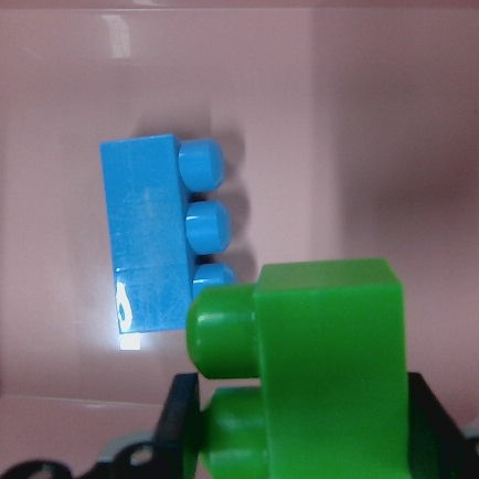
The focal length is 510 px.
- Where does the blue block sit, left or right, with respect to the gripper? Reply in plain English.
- Compared with the jaws, the blue block is off to the left.
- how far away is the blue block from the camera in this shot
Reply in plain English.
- Looking through the camera, the blue block is about 251 millimetres away.
